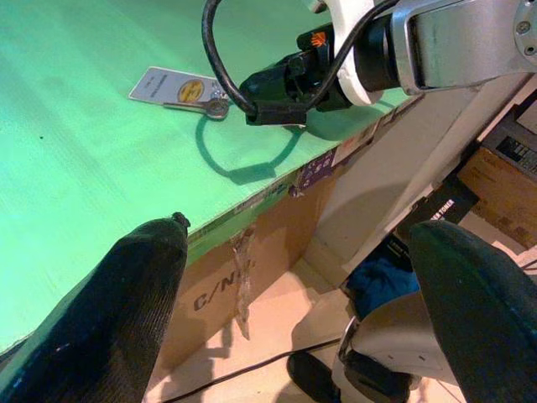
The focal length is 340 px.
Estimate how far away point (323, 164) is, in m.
0.317
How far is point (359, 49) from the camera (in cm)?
22.5
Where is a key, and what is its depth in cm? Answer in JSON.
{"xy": [205, 106], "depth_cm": 30.0}
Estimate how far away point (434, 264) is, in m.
0.087
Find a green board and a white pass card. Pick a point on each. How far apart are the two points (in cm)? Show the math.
Green board: pixel (92, 143), depth ≈ 26.1 cm
White pass card: pixel (171, 85), depth ≈ 31.5 cm
Offset across the image ≈ 7.9 cm
Depth offset = 31.5 - 26.1 = 5.4 cm
Straight-line distance = √(offset across the image² + depth offset²) = √(7.9² + 5.4²) = 9.6 cm
